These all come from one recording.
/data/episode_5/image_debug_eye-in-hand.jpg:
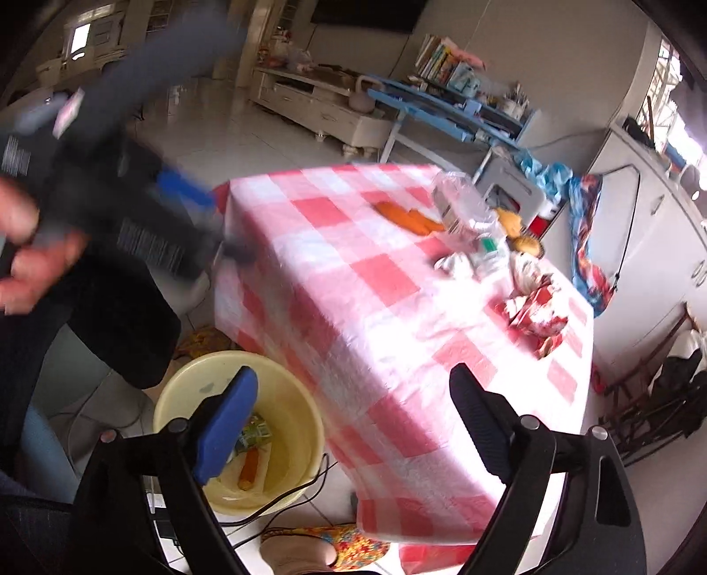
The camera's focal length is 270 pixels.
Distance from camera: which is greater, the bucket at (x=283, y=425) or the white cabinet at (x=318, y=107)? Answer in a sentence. Checking the bucket at (x=283, y=425) against the white cabinet at (x=318, y=107), the farther from the camera turns out to be the white cabinet.
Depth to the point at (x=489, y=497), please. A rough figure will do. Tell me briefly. The camera depth at the point at (x=489, y=497) is 14 cm.
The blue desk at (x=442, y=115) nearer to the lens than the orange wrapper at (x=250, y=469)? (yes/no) no
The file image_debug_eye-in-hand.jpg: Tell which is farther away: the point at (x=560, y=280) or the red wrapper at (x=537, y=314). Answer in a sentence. Looking at the point at (x=560, y=280) and the red wrapper at (x=537, y=314), the one further back is the point at (x=560, y=280).
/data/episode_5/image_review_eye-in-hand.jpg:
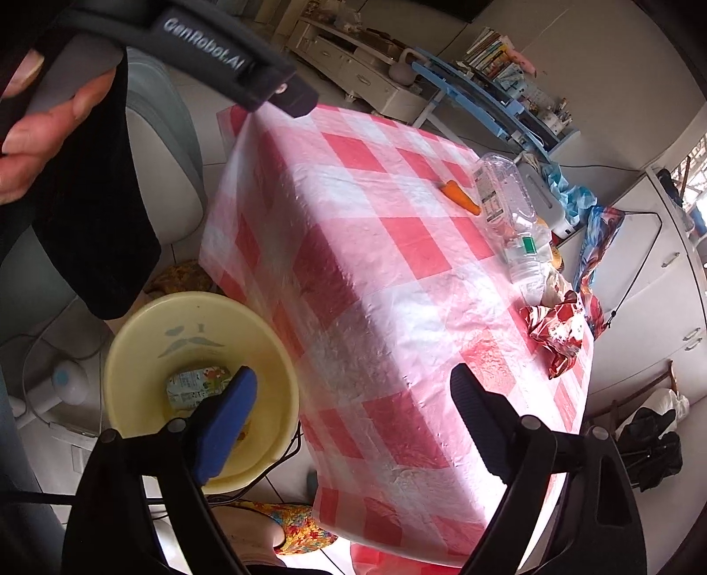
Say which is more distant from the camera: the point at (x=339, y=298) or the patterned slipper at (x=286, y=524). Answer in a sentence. Seen from the camera, of the point at (x=339, y=298) and the patterned slipper at (x=286, y=524) the further one is the patterned slipper at (x=286, y=524).
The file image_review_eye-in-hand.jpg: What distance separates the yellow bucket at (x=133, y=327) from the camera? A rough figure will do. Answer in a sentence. The camera sees the yellow bucket at (x=133, y=327) at a depth of 22 cm.
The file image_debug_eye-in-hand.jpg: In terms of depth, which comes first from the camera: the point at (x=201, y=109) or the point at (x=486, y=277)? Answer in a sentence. Measured from the camera, the closer of the point at (x=201, y=109) and the point at (x=486, y=277) is the point at (x=486, y=277).
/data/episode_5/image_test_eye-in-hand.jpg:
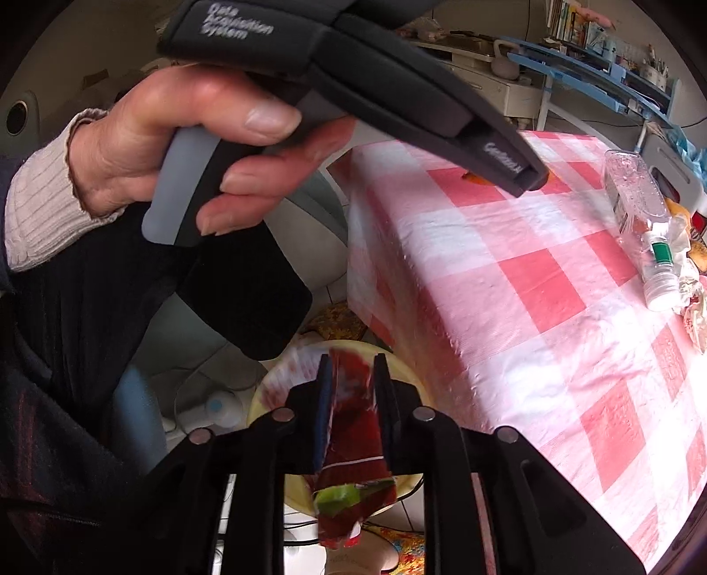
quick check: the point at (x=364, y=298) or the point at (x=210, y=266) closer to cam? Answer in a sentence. In the comparison between the point at (x=364, y=298) and the point at (x=210, y=266), the closer to the camera is the point at (x=210, y=266).
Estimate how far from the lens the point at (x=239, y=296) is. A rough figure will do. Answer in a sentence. The z-distance from the camera to the point at (x=239, y=296) is 32 cm.
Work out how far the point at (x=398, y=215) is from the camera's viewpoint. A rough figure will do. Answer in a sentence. The distance between the lens and the point at (x=398, y=215) is 19 cm.
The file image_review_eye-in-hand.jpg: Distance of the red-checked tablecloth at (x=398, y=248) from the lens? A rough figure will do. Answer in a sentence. The estimated depth of the red-checked tablecloth at (x=398, y=248) from the camera is 19 cm.
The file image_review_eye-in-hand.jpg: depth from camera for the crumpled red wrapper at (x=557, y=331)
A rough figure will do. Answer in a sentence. The estimated depth of the crumpled red wrapper at (x=557, y=331) from the camera is 25 cm.
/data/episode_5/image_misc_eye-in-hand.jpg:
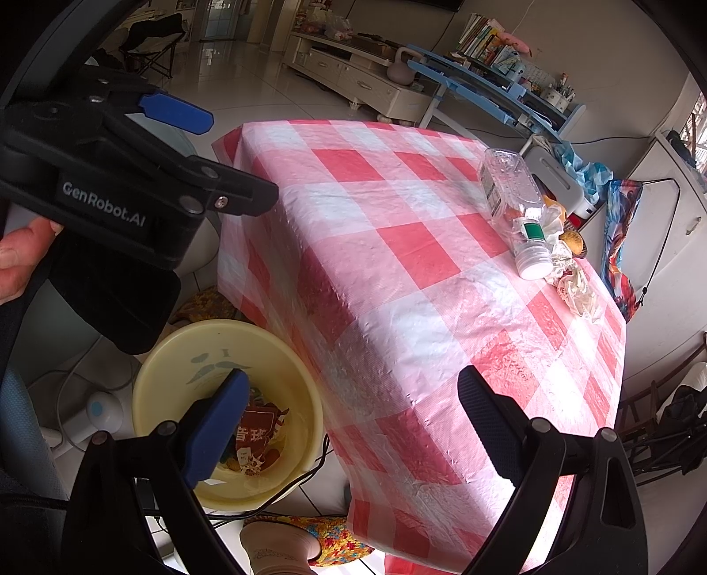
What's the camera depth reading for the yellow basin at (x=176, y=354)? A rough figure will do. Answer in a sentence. The distance between the lens and the yellow basin at (x=176, y=354) is 27 cm.
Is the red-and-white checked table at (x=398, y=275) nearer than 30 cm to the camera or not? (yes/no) yes
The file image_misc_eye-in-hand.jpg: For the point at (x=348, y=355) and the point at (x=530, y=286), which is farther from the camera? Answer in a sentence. From the camera's viewpoint, the farther of the point at (x=348, y=355) and the point at (x=530, y=286) is the point at (x=530, y=286).
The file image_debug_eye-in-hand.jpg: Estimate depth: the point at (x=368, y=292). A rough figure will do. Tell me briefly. The depth of the point at (x=368, y=292) is 24 cm.
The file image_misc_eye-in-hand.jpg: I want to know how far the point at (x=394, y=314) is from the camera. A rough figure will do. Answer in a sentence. Relative to the camera, the point at (x=394, y=314) sits at a depth of 16 cm.
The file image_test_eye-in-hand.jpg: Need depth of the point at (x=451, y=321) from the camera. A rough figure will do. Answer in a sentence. From the lens, the point at (x=451, y=321) is about 14 cm away.
